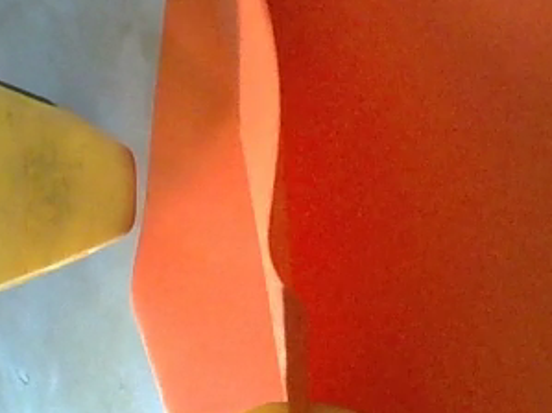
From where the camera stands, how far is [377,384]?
108 mm

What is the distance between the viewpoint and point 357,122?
0.356ft

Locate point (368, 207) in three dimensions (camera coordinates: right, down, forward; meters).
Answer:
(0.014, 0.000, 0.108)

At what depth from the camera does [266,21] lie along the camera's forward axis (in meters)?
0.12

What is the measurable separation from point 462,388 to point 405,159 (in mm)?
32

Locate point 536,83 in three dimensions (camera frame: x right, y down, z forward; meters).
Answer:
(0.033, -0.015, 0.089)

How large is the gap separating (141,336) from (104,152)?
4.9 centimetres

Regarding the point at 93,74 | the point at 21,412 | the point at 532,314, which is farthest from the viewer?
the point at 21,412

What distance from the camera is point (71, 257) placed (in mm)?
128

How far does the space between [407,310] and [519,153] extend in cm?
2.8

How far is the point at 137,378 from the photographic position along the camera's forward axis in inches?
6.30

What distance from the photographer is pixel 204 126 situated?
0.450 ft

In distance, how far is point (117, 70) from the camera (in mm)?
157

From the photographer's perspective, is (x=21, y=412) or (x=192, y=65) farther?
(x=21, y=412)

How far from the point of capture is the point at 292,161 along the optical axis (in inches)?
4.62

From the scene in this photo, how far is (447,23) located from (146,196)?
0.255 feet

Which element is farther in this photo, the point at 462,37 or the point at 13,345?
the point at 13,345

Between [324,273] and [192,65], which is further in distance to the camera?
[192,65]

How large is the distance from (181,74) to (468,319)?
0.07 metres

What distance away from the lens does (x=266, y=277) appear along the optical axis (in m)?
0.13

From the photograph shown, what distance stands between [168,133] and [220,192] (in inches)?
0.75

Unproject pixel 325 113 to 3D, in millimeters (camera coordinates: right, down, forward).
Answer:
(8, -15, 112)

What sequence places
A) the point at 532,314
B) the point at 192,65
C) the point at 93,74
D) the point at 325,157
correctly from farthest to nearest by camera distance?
1. the point at 93,74
2. the point at 192,65
3. the point at 325,157
4. the point at 532,314
